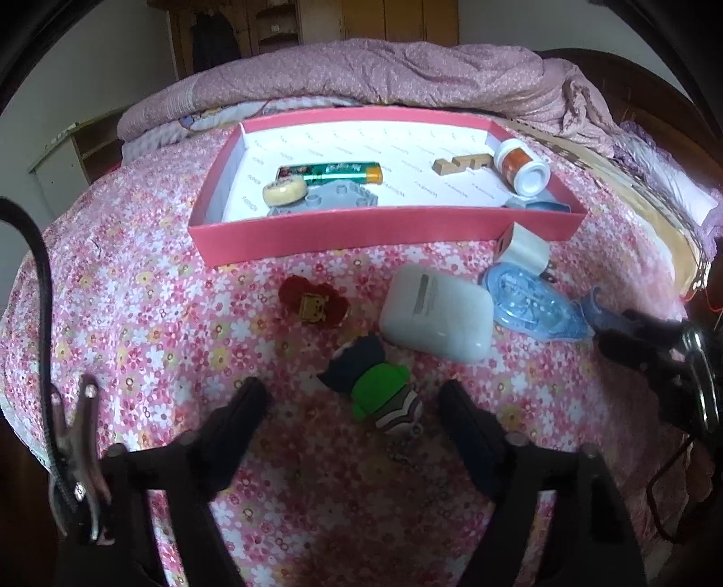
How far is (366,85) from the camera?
56.0 cm

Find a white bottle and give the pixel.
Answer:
(522,166)

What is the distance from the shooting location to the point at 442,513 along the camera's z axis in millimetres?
88

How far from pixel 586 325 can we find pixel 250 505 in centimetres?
20.5

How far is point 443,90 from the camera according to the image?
1.688 ft

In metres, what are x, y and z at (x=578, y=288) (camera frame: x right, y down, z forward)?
(0.164, -0.014, 0.148)

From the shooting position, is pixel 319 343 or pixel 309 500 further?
pixel 319 343

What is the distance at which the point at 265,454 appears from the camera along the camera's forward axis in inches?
4.02

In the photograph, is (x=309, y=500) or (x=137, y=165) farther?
(x=137, y=165)

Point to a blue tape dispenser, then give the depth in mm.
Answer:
(533,307), 130 mm

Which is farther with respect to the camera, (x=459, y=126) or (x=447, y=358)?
(x=459, y=126)

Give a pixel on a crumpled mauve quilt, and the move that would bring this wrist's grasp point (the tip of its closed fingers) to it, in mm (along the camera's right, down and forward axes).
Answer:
[407,77], offset (152, -644, 396)

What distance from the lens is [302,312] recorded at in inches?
4.97

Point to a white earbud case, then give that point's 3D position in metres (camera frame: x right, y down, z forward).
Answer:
[436, 314], at (0.038, 0.002, 0.116)

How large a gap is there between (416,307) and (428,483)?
0.08 m

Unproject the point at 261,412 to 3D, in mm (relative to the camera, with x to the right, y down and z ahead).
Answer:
(-36, 42, 103)

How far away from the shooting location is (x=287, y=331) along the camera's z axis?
5.22 inches

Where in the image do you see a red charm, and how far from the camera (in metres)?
(312,303), 0.127 metres

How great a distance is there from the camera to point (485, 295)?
0.12m

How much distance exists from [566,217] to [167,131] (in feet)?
2.91

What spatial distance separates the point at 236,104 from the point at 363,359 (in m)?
0.78

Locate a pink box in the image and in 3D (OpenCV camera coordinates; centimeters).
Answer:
(384,230), at (1.9, -4.3, 14.8)

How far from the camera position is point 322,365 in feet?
0.41
